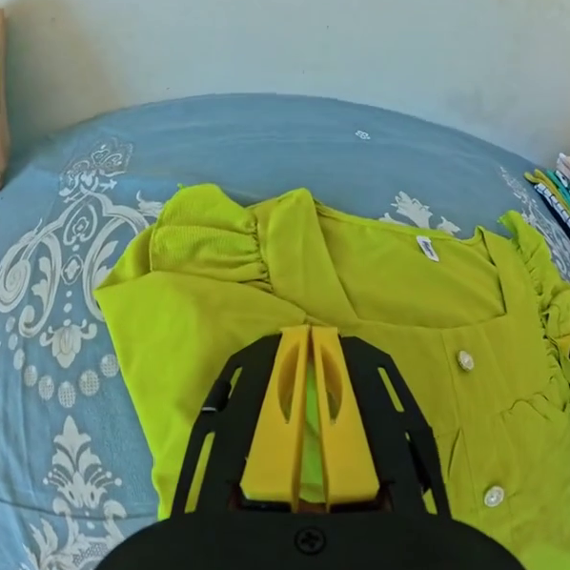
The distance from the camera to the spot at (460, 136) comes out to 56.5 centimeters.
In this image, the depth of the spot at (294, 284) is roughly 24.3 centimeters.
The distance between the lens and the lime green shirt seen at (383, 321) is 24.8 centimeters.
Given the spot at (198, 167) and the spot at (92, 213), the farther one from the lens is the spot at (198, 167).
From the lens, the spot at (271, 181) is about 33.7 centimeters away.
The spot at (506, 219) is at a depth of 36.7 centimeters.
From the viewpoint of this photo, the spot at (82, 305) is 23.0 centimeters away.
